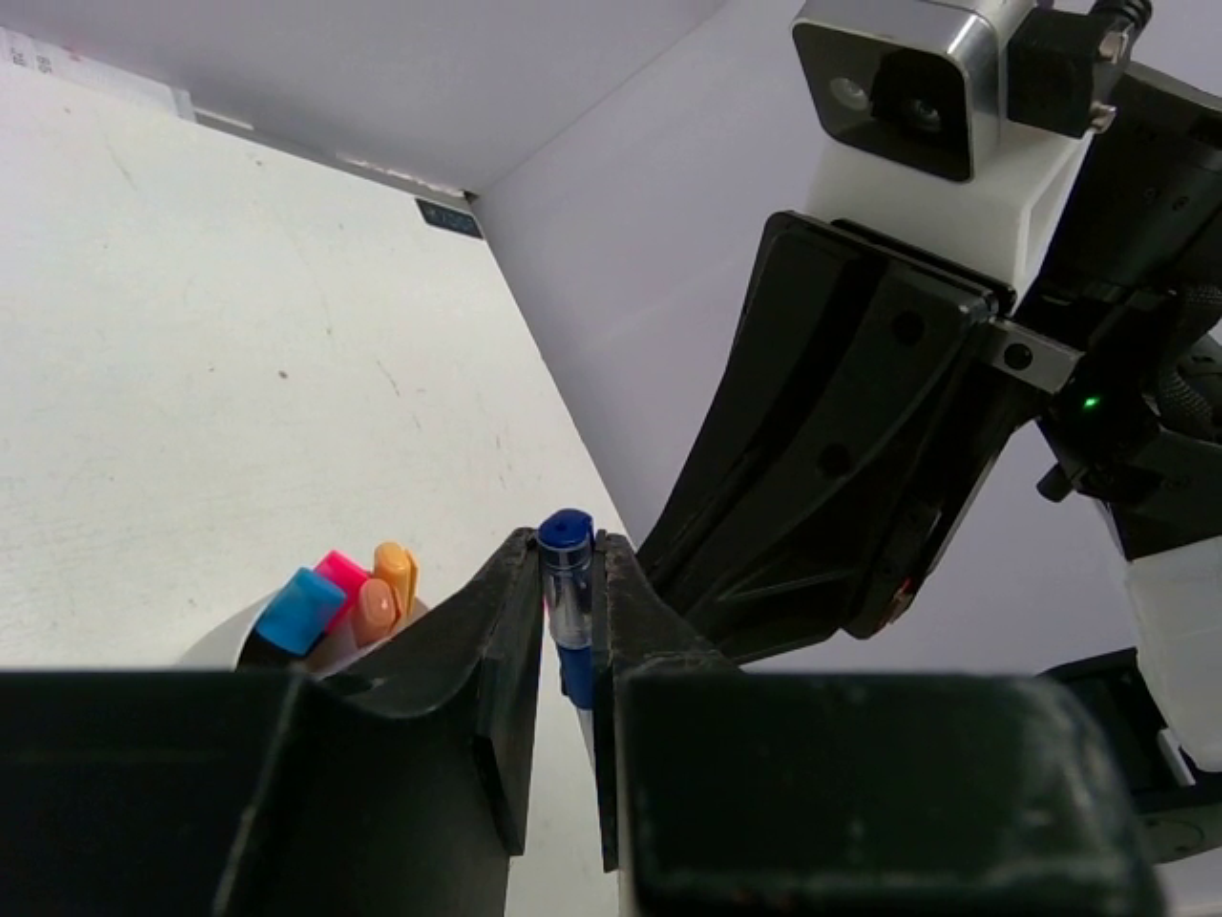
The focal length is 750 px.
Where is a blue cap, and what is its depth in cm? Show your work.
Location: (294, 619)
Opposite edges: (276, 644), (323, 580)
Size in the image = sqrt((323 - 276)**2 + (644 - 580)**2) = 79 px
Real size ~ 3.5 cm
Distance = focal length * real size / size in the image = 750 * 3.5 / 79 = 33.2 cm
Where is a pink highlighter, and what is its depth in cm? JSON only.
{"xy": [337, 568], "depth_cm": 35.1}
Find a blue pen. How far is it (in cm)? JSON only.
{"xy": [566, 535], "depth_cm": 13.1}
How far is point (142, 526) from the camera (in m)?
0.398
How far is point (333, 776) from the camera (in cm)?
4.4
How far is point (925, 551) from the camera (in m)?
0.198
